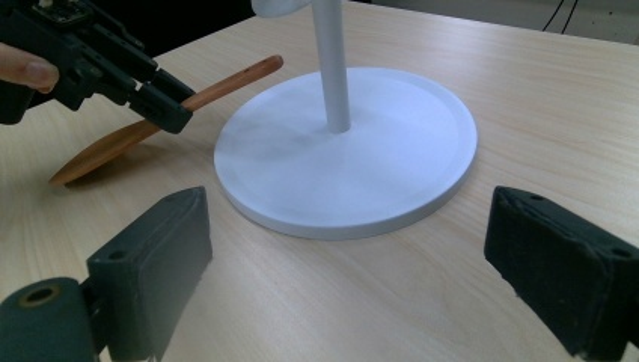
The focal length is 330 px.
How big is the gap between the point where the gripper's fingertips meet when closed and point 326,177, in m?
0.118

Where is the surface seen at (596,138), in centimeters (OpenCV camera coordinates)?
(20.2, -3.1, 23.7)

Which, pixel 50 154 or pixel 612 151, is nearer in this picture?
pixel 612 151

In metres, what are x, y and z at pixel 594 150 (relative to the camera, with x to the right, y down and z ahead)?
(0.193, -0.021, 0.228)

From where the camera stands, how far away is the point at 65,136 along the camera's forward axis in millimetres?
349

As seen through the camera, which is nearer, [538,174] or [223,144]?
[538,174]

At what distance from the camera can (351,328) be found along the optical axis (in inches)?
6.41

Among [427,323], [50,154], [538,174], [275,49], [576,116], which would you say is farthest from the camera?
[275,49]

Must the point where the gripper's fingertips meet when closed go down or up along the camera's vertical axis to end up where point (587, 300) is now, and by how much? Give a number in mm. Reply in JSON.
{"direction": "down", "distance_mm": 17}

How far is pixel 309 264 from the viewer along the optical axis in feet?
0.633

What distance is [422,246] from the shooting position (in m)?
0.191

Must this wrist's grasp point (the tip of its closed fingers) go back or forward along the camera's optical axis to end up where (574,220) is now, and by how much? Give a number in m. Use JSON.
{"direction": "back", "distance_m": 0.040}

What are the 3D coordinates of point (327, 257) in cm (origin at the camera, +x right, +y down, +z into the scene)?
(0.5, 4.6, 19.5)

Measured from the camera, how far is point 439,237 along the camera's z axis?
7.64 inches

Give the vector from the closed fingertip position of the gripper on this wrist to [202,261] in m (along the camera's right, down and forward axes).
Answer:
(-0.040, 0.015, -0.025)

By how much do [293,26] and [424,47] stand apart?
212 mm

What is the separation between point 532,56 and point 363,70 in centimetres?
17.4

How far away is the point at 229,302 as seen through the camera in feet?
0.598

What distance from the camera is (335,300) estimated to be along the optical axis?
174 mm

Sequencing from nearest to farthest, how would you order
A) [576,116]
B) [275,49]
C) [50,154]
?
[576,116] → [50,154] → [275,49]

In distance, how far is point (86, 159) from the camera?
27.1 cm

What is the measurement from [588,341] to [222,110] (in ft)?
1.088

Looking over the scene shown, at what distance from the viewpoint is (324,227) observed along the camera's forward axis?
7.78 inches

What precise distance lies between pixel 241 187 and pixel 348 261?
9.3 centimetres

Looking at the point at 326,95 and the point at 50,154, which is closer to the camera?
the point at 326,95

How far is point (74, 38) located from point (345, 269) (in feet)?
0.763

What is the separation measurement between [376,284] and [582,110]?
229 mm
